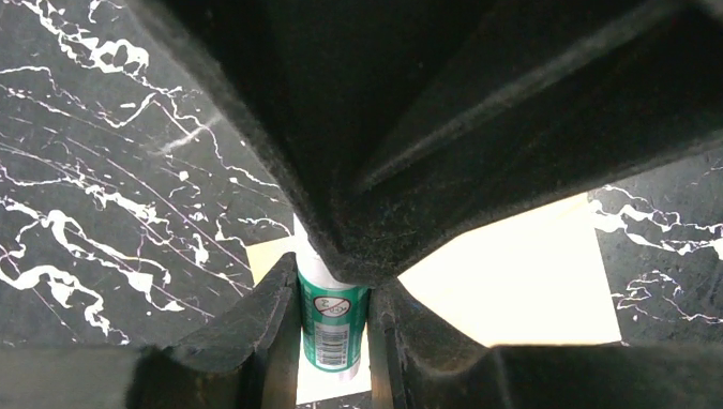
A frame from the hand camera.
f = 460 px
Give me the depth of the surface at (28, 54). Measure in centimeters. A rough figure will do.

Around 32 cm.

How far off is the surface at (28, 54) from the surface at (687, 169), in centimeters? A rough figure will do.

Around 45 cm.

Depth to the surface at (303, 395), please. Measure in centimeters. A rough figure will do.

Around 31 cm.

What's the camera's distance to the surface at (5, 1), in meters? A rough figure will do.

Around 0.33 m.

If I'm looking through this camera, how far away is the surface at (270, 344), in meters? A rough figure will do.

Around 0.08 m.

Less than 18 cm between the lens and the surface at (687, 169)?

No.

